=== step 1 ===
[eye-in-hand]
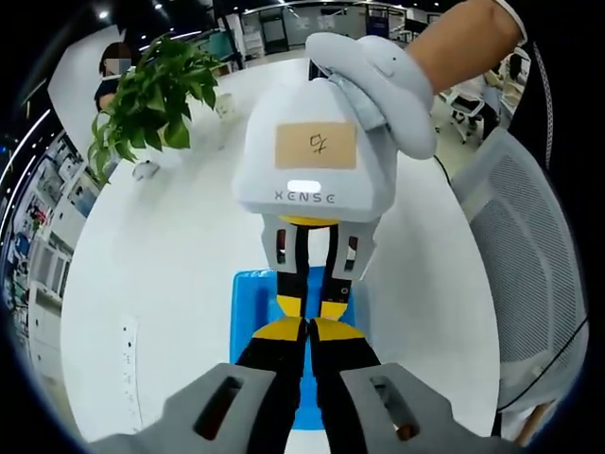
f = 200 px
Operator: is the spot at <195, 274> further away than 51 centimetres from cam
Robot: no
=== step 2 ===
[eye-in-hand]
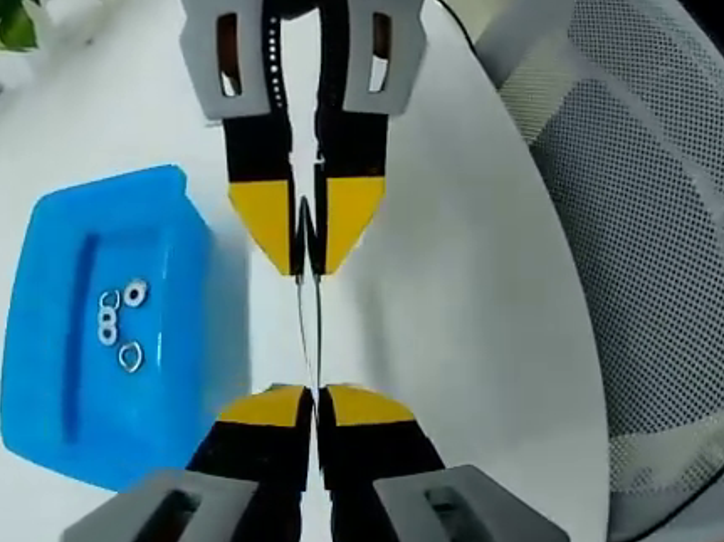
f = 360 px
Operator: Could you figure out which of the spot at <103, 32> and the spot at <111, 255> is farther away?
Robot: the spot at <103, 32>
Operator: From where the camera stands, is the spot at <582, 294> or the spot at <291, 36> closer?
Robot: the spot at <582, 294>
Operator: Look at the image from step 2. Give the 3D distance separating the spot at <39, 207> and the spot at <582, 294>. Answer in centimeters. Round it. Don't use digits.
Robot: thirty-five centimetres
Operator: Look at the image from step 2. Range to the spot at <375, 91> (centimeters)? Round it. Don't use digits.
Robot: ten centimetres
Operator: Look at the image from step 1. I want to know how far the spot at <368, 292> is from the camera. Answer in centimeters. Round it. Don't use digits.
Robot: twenty-three centimetres
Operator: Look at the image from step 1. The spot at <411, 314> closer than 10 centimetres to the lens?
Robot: no
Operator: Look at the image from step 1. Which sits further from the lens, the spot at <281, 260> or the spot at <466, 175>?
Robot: the spot at <466, 175>
